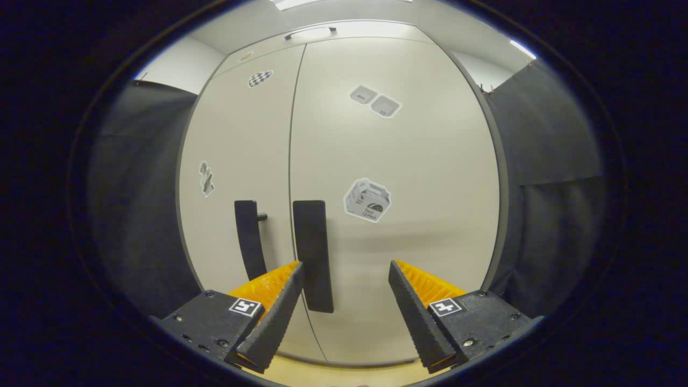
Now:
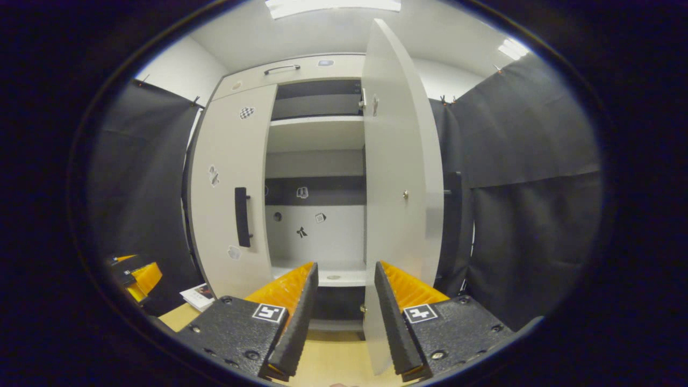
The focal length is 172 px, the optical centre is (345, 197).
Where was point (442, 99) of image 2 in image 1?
[481, 87]
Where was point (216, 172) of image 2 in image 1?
[210, 172]
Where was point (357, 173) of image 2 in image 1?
hidden
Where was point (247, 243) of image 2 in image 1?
hidden
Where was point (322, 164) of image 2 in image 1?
hidden
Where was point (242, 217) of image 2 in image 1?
[255, 258]
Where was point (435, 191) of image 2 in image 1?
moved
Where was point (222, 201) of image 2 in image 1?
[221, 221]
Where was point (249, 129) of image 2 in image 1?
[262, 97]
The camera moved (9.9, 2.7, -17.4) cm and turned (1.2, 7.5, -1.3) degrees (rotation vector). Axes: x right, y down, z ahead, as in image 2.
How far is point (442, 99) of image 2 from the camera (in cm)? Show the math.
In image 1: (481, 87)
Lens distortion: too large to triangulate
Depth ≈ 91.2 cm
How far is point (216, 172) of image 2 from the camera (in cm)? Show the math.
In image 1: (210, 172)
Lens distortion: too large to triangulate
Depth ≈ 34.6 cm
